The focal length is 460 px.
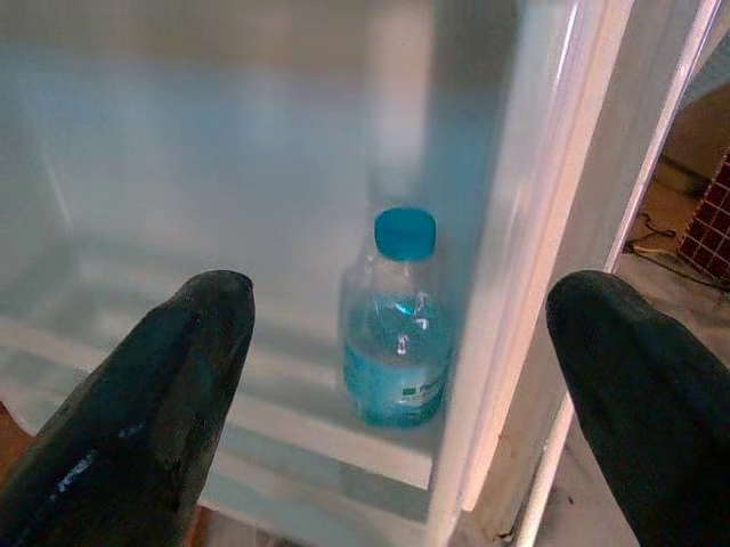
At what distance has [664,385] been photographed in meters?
0.065

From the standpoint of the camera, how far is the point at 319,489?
278mm

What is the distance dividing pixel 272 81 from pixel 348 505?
0.795 ft

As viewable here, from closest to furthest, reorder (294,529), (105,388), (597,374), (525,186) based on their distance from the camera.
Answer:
(105,388), (597,374), (525,186), (294,529)

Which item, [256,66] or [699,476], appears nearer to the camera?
[699,476]

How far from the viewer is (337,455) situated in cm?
25.6

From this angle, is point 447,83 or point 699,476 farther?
point 447,83

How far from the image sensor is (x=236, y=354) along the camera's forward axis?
9.0 centimetres

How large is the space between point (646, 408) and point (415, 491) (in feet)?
0.677

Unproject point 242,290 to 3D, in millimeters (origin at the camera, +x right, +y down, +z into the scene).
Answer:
(-25, 4, 95)

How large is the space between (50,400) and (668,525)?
0.369m

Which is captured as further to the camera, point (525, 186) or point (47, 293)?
point (47, 293)

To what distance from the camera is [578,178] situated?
180 mm

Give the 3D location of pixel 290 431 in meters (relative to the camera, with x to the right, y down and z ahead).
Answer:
(-0.041, 0.090, 0.255)

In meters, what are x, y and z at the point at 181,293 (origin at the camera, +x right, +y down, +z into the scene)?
(-0.035, 0.005, 0.088)

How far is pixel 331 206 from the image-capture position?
0.266 metres

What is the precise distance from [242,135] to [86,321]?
0.218m

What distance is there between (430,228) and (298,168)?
0.293 feet

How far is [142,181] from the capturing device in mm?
302

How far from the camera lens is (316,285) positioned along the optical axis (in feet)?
0.982

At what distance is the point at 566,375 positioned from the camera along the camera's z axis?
0.094 m

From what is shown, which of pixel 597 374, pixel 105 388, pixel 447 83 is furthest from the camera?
pixel 447 83

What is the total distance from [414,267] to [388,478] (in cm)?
11.7
